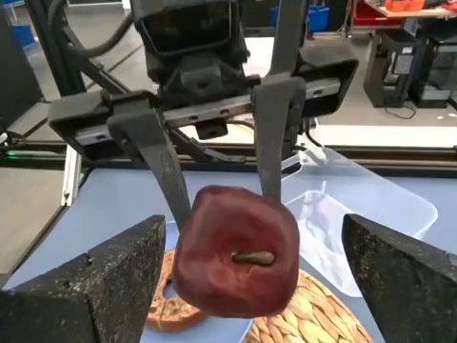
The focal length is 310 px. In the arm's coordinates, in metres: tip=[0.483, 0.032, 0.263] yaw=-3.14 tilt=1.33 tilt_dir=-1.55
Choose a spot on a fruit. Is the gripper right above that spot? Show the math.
Fruit: pixel (236, 252)
Going straight down, the gripper lands at: (254, 272)
Offset right in the picture ≈ -0.007 m
Offset up in the picture ≈ 0.007 m
Picture right, in the arm's axes = (cos(yaw), sin(yaw)) = (cos(-3.14), sin(-3.14)) = (-1.000, -0.002)
Picture up, in the arm's axes = (-sin(yaw), cos(yaw)) = (0.002, -1.000)
Move = offset right · picture right + offset up · picture up = -0.007 · (-1.000, -0.002) + 0.007 · (0.002, -1.000) = (0.007, -0.007) m
Target = tip + move = (0.483, 0.032) + (0.007, -0.007) = (0.490, 0.025) m
Length of the move = √(0.007² + (-0.007)²) = 0.010 m
Lined up (within 0.02 m)? 0.010 < 0.02, so yes
